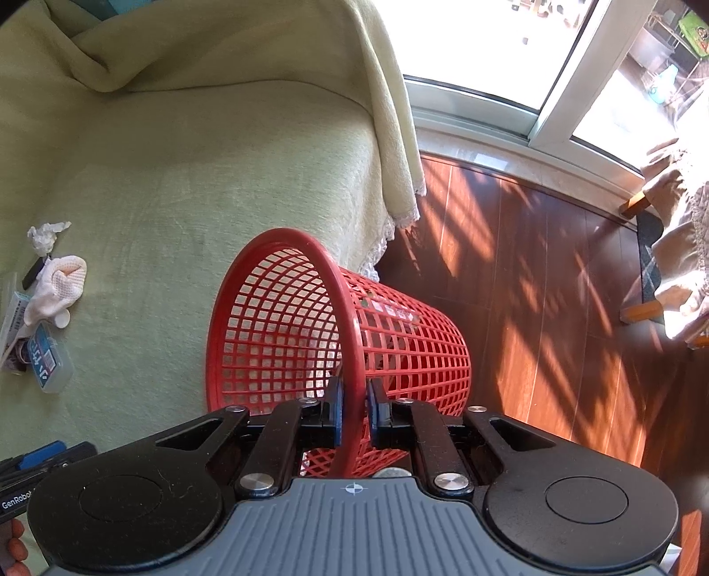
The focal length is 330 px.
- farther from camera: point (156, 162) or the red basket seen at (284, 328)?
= point (156, 162)
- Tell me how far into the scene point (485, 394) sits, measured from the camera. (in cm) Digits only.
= 68.2
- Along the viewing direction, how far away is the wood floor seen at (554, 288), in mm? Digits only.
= 727
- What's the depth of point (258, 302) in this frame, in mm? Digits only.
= 241
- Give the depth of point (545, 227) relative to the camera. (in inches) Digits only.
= 30.0
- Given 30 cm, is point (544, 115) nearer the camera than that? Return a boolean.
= false
